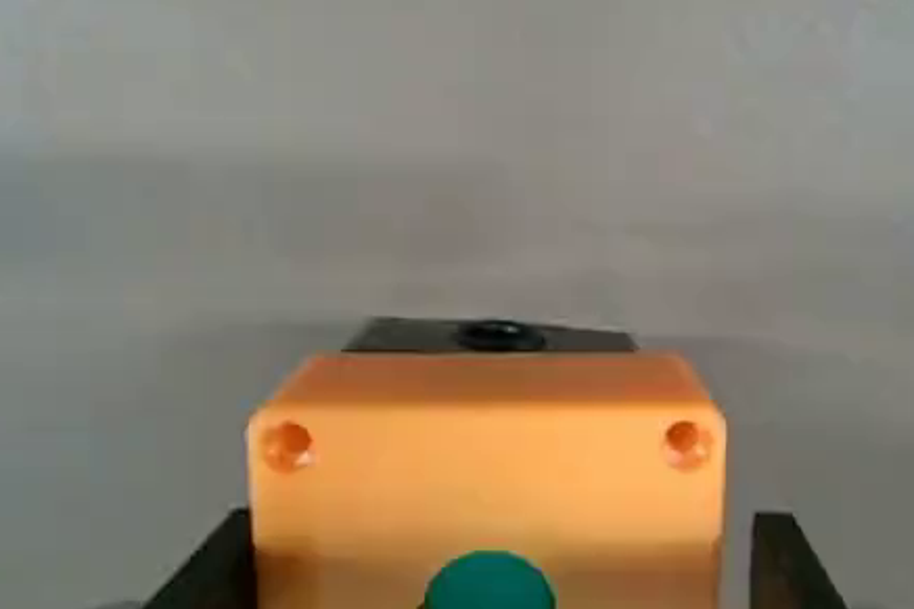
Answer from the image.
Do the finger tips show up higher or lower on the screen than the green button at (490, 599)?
Higher.
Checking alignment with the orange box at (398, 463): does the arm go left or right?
left
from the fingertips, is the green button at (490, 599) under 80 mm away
Yes.
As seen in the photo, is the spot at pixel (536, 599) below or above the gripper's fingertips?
Below.
